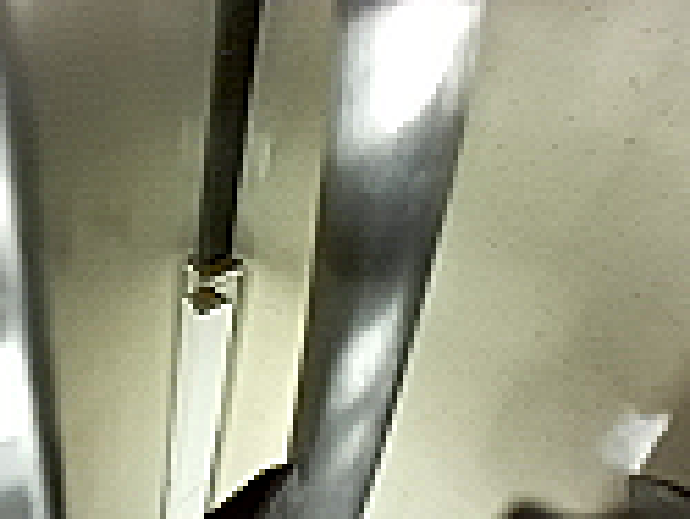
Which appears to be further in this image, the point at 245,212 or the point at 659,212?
the point at 245,212

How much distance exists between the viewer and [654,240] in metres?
0.538

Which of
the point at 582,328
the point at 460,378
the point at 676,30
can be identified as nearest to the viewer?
the point at 676,30

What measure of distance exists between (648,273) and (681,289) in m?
0.038

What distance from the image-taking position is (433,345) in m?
0.734

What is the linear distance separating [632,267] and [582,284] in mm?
58

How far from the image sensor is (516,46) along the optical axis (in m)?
0.583

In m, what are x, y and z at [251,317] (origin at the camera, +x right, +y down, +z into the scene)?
(-0.170, 0.107, 0.932)

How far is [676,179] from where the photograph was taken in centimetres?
51.1

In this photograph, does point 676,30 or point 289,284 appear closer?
point 676,30

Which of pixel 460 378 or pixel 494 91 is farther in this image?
pixel 460 378

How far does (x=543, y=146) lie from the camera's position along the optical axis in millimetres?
583

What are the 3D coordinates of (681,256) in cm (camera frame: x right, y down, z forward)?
(37.6, -0.3, 52.7)

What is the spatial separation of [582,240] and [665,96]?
0.177 m

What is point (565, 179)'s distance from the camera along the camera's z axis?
1.899ft

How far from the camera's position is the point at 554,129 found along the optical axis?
1.876 feet

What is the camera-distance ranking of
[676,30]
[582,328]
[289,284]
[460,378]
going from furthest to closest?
[289,284], [460,378], [582,328], [676,30]

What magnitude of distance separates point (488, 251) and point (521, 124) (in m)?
0.164

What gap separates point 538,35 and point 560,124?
10.5 centimetres

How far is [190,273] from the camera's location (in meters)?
0.829

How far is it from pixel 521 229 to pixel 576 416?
255 millimetres

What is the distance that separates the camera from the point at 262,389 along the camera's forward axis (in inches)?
38.36

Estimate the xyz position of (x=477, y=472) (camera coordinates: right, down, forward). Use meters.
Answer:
(0.201, 0.323, 0.741)
